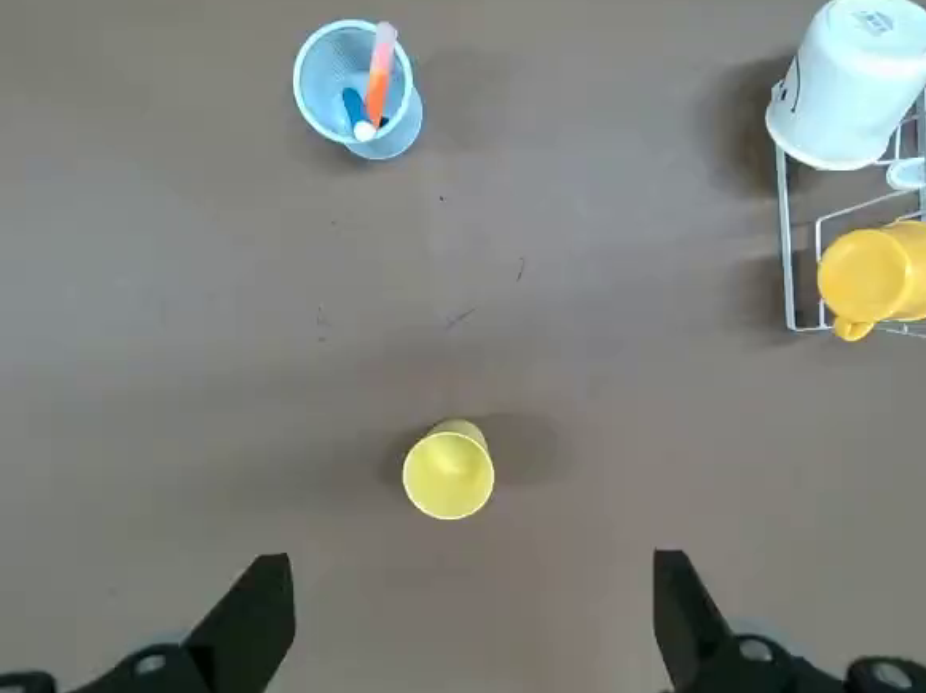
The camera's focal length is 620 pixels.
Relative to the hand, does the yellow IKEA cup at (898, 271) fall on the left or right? Right
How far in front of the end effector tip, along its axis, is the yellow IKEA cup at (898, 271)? Around 26.6 cm
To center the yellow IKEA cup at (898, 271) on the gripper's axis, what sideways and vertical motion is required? Right: 26.7 cm, then up: 7.0 cm
